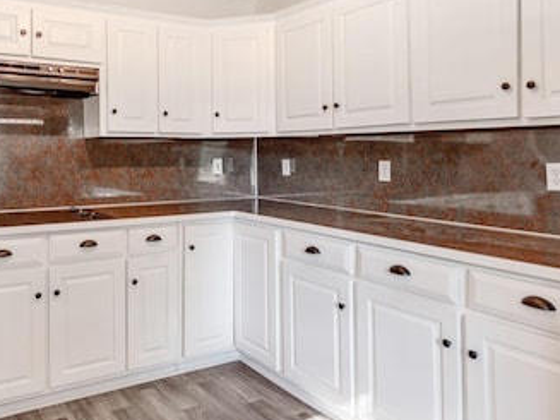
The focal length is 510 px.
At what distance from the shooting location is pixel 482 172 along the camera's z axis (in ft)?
8.30

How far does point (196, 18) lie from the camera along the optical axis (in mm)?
3337

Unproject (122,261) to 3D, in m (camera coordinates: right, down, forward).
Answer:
(-0.84, 0.27, 2.59)

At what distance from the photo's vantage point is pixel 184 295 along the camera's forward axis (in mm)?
2868

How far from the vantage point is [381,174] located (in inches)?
117

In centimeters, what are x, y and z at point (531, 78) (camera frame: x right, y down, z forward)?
(89, -49, 204)

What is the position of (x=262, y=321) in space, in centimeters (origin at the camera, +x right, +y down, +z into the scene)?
(-12, 61, 288)

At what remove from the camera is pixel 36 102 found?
2.82 metres

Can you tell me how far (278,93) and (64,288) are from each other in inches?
67.4

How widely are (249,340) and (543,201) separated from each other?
1.62 meters

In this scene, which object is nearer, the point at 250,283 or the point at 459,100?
the point at 459,100

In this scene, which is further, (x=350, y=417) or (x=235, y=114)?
(x=235, y=114)

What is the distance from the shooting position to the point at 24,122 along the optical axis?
9.10 ft

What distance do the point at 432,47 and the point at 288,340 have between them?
155cm

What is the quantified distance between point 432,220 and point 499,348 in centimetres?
94

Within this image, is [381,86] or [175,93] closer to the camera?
[381,86]

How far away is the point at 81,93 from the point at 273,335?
177 cm

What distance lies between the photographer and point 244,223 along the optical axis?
117 inches

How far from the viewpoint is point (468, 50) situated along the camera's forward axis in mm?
2201

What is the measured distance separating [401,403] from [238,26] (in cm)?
227

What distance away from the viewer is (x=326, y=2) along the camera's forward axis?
2.79 m
